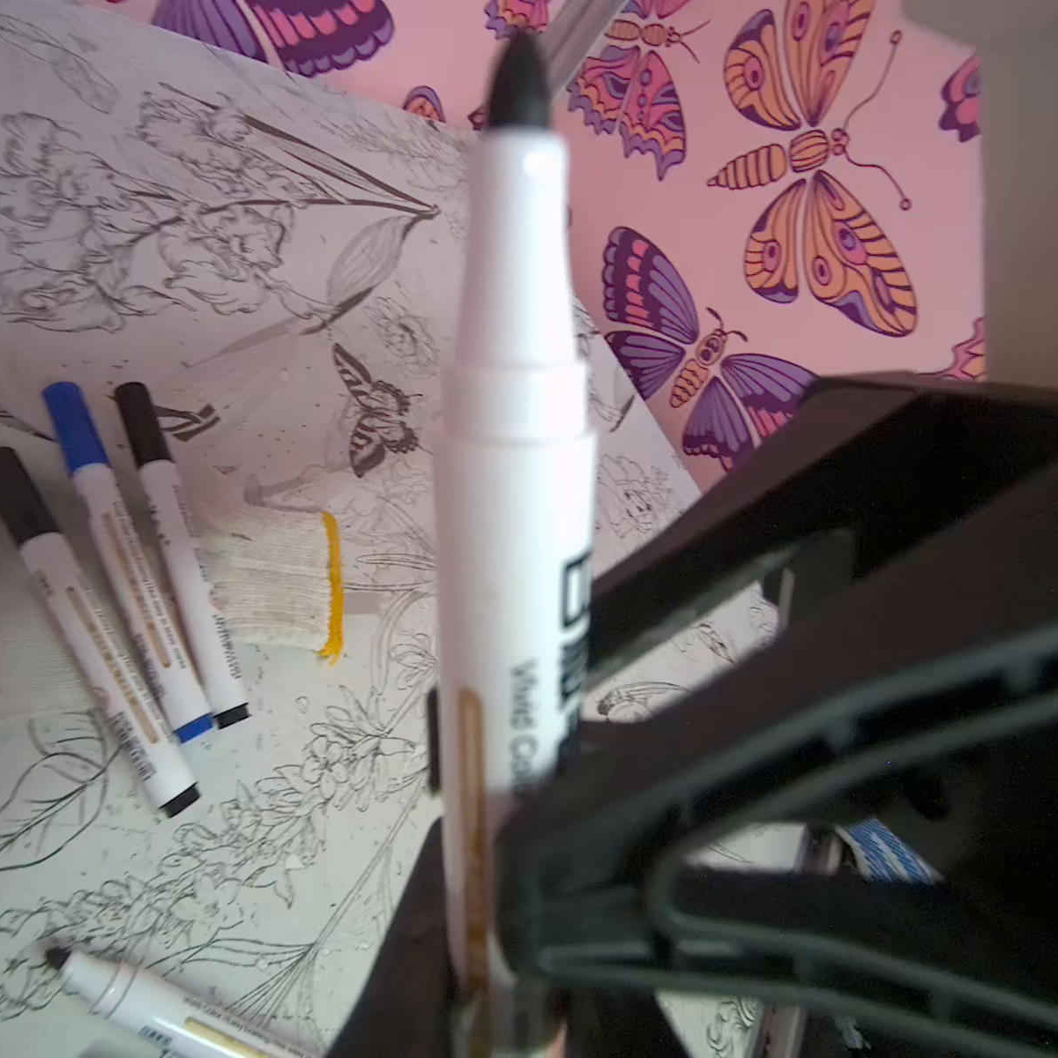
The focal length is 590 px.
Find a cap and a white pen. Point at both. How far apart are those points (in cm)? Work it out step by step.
Cap: pixel (77, 435), depth ≈ 22.8 cm
White pen: pixel (524, 597), depth ≈ 4.8 cm
Offset across the image ≈ 17.1 cm
Depth offset = 22.8 - 4.8 = 18.0 cm
Total distance = √(offset across the image² + depth offset²) = √(17.1² + 18.0²) = 24.8 cm
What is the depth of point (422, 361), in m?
0.427
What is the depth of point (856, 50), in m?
0.503
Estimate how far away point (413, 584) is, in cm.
33.2
